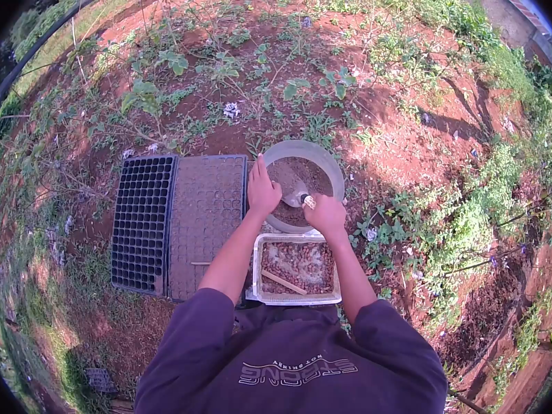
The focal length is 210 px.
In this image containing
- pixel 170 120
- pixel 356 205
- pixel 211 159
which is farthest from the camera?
pixel 170 120

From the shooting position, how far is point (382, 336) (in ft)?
0.849

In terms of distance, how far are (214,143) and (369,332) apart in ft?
5.231

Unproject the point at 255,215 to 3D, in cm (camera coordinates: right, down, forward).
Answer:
(-4.6, 2.0, 48.1)

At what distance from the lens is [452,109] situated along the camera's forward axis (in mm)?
1888

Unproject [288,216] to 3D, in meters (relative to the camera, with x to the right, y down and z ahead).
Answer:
(0.036, 0.028, 0.637)

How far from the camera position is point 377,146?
165.5cm

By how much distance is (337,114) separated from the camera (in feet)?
5.355

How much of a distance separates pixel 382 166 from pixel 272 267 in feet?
4.583

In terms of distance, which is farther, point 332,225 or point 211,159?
point 211,159

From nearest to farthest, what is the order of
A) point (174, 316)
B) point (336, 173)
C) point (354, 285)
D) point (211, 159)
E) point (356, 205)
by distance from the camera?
point (174, 316) < point (354, 285) < point (336, 173) < point (211, 159) < point (356, 205)

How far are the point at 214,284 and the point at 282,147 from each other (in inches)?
16.72

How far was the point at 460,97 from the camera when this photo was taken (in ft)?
6.442

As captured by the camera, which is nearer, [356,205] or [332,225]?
[332,225]

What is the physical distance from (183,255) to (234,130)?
123.2 cm

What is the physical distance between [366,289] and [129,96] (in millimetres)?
788

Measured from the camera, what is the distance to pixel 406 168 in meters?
1.628

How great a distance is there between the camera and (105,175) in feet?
5.462

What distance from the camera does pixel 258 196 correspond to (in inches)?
20.29

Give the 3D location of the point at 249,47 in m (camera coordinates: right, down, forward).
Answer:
(-0.330, -1.880, 1.971)

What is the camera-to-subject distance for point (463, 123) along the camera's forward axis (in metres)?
1.850

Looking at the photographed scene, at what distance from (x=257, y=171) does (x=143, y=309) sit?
5.322ft

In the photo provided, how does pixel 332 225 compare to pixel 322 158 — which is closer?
pixel 332 225
